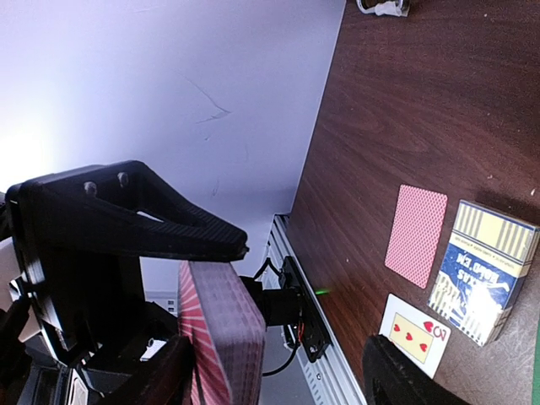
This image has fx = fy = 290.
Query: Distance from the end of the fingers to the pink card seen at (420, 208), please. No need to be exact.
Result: Approximately 21 centimetres.
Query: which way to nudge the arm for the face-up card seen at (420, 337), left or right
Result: Right.
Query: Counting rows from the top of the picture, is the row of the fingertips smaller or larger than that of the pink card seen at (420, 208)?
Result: Larger.
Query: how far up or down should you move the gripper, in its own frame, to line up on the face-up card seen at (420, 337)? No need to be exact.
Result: Down by 12 centimetres.
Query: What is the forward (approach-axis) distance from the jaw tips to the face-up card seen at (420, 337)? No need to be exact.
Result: Approximately 9 centimetres.
